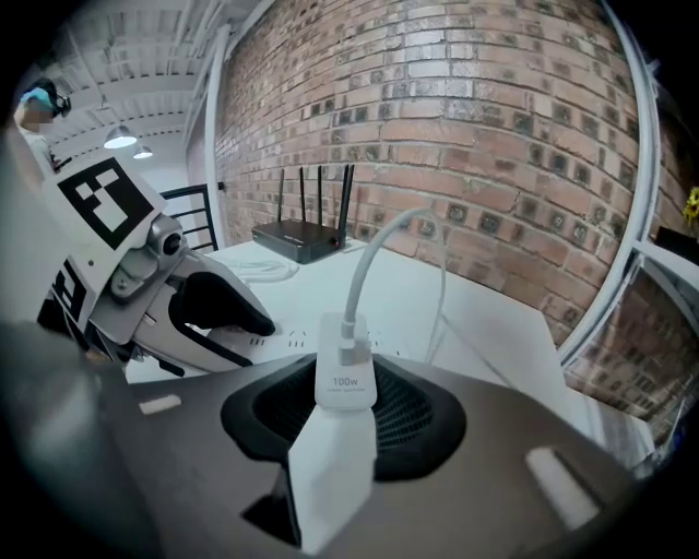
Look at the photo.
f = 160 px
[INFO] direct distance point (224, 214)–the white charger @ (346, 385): 1.84 m
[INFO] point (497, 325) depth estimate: 0.23 m
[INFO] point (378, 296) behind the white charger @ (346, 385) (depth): 0.21 m
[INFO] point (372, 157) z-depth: 0.41 m
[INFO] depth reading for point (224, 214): 1.33 m
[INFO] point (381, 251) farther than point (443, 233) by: 0.10 m
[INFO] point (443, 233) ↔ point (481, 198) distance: 0.12 m
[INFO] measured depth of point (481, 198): 0.29 m
